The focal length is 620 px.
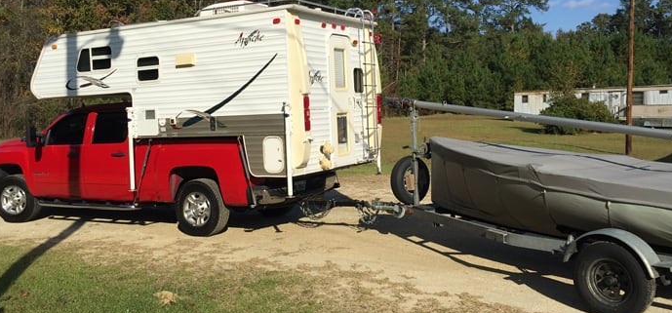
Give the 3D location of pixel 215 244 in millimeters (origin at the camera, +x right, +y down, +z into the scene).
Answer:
(-1631, 1184, 8360)

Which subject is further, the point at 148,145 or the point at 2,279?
the point at 148,145

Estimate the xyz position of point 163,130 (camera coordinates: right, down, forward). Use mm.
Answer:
(-2467, -377, 8834)

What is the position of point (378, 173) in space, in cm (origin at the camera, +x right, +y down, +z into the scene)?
(65, 25, 929)

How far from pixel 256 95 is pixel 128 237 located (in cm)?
294

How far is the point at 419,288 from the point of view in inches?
241

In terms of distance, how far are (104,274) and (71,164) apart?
3.46 metres

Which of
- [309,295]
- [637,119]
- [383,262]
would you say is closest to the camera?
[309,295]

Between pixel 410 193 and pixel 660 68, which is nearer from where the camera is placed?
pixel 410 193

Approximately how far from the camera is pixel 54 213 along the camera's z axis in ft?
36.5

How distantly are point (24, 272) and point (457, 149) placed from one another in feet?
16.5

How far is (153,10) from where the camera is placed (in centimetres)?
3836

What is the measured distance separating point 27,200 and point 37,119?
2773 centimetres

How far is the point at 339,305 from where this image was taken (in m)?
5.65

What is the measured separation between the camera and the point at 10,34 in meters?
37.1

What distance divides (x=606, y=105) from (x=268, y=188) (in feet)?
109

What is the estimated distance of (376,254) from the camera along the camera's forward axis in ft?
24.8

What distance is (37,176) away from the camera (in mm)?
10072

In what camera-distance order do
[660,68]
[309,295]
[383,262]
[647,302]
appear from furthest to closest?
[660,68] > [383,262] > [309,295] > [647,302]

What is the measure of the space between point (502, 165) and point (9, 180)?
8351 mm

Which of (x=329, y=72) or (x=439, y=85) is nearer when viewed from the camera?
(x=329, y=72)

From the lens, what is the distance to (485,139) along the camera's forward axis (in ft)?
92.3

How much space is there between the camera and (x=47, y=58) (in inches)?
393
